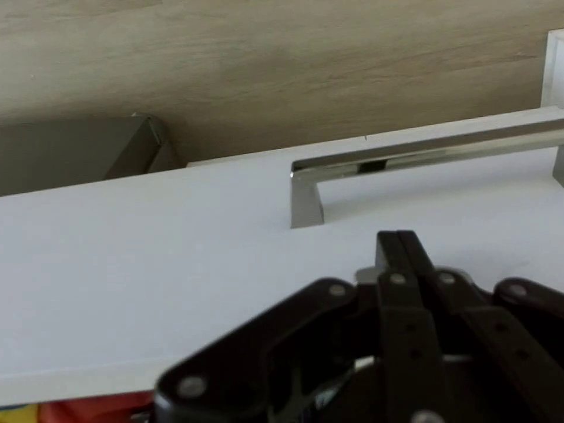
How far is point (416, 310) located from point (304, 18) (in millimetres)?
846

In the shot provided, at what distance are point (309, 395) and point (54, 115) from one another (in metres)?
1.05

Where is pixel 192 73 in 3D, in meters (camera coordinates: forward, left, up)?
(0.921, 0.185, 0.289)

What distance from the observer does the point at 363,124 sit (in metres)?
0.96

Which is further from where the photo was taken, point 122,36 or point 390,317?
point 122,36

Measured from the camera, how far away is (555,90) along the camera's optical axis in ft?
2.76

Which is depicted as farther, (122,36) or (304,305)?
(122,36)

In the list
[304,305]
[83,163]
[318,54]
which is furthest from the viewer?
[318,54]

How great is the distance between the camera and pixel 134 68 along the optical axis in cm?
92.4

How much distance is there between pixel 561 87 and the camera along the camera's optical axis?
819 mm

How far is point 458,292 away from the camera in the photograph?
0.12m

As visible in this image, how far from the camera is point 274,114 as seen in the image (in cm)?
96.1

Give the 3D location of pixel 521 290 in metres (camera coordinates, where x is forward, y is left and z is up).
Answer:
(0.113, -0.066, -0.022)

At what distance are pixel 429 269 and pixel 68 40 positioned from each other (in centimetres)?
97.2

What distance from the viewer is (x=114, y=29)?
0.88m

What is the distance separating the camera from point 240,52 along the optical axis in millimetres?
890

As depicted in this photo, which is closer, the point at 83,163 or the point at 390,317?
the point at 390,317

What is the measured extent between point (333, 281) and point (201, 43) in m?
0.86

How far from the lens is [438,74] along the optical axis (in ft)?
2.92

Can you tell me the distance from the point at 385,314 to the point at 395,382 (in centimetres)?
2.6

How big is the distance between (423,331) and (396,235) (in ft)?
0.23

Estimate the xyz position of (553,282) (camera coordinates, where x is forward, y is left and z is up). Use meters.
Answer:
(0.166, -0.110, -0.029)

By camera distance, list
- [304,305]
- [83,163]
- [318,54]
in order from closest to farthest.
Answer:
1. [304,305]
2. [83,163]
3. [318,54]
